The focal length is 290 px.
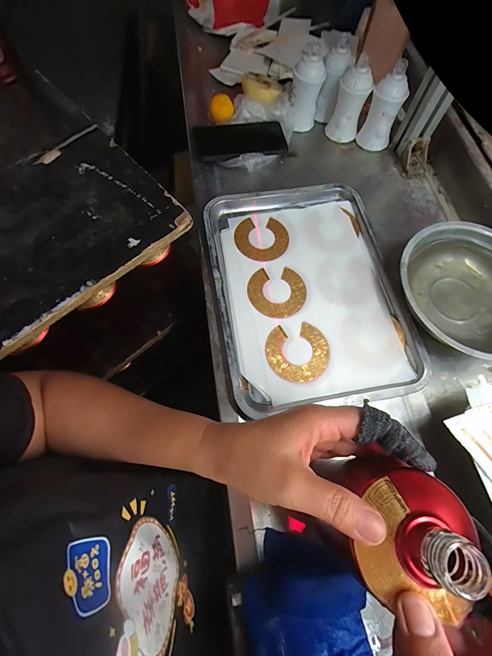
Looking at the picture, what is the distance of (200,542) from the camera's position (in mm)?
327

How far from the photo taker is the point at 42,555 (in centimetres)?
15.5

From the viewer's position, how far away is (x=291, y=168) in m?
0.529

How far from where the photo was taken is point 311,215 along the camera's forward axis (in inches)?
18.50

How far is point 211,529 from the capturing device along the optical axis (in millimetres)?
330

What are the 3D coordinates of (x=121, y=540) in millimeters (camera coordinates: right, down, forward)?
(-89, 152, 206)

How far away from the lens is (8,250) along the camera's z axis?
0.347m

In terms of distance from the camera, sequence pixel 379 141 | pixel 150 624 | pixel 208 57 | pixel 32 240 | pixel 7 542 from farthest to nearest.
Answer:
1. pixel 208 57
2. pixel 379 141
3. pixel 32 240
4. pixel 150 624
5. pixel 7 542

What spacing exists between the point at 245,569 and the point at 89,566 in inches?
7.32

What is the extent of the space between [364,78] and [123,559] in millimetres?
690

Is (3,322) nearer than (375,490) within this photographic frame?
No

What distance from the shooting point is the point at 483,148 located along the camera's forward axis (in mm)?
493

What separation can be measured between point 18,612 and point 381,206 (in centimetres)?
59.8

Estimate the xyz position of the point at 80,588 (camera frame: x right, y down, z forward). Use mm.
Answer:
(-93, 147, 162)

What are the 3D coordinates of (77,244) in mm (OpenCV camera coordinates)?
(-205, -101, 349)

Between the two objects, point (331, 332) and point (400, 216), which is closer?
point (331, 332)

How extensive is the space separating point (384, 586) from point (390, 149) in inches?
25.23

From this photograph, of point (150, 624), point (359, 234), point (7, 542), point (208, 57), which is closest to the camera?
point (7, 542)

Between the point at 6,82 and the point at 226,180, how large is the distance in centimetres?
40.2

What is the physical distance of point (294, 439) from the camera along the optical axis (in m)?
0.194

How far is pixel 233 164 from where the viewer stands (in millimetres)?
500

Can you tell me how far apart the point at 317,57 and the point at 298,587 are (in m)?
0.717
